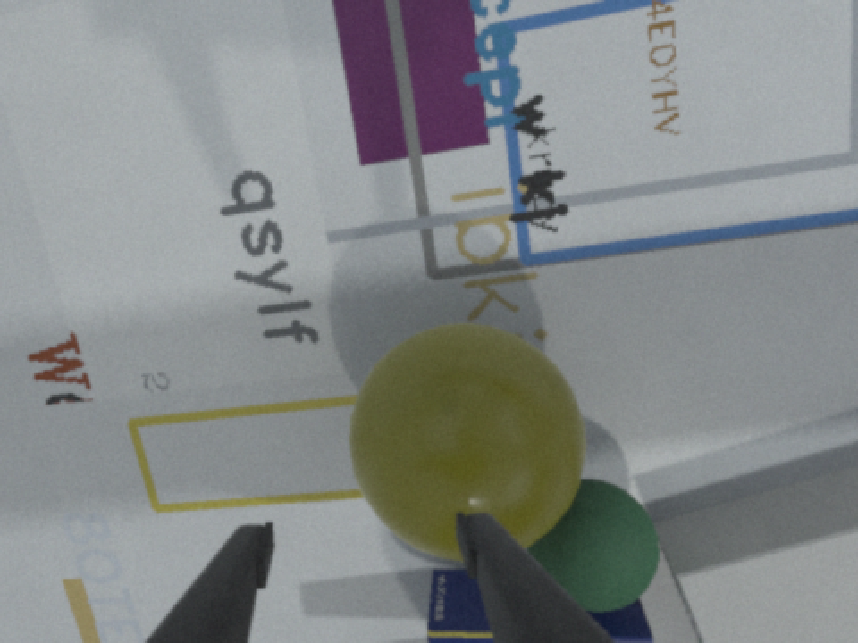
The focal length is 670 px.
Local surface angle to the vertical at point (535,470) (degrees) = 54 degrees
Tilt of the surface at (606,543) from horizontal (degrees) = 35 degrees
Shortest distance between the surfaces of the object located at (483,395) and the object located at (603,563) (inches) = 0.2 inches
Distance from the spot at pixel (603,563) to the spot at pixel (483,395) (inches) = 2.8 inches
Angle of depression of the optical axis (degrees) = 73 degrees
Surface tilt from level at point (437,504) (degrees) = 10 degrees
